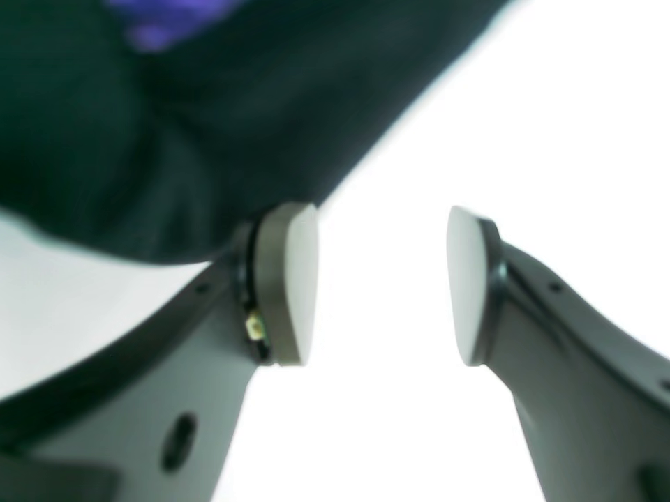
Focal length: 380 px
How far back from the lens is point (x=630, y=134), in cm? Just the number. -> 19.8
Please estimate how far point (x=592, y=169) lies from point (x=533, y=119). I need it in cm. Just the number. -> 4.4
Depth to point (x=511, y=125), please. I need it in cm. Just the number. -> 20.2
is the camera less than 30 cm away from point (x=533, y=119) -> Yes.
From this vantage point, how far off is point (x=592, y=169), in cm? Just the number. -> 20.1
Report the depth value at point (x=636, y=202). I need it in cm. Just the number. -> 20.0
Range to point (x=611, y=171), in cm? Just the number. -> 20.0
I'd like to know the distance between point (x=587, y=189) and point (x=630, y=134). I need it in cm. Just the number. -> 4.0
